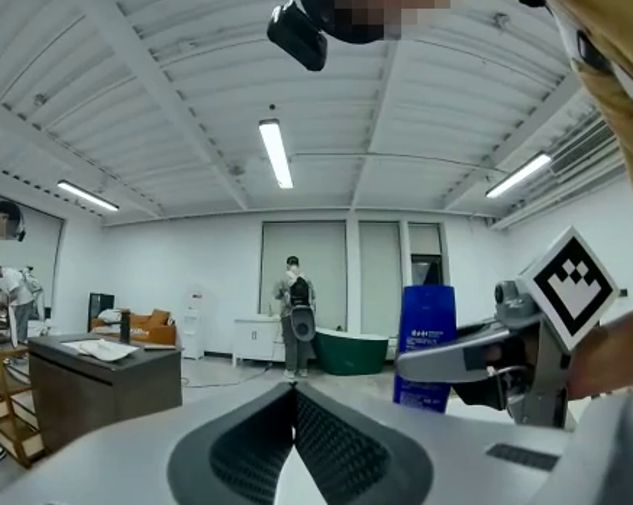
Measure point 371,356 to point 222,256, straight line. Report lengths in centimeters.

About 291.7 cm.

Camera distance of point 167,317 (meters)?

It's roughly 3.250 m from the lens.

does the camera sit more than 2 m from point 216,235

Yes.

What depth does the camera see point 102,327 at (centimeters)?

276.5 cm.

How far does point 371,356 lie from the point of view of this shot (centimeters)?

Maybe 281.8 cm.

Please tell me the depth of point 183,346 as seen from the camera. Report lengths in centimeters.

About 296.3 cm.

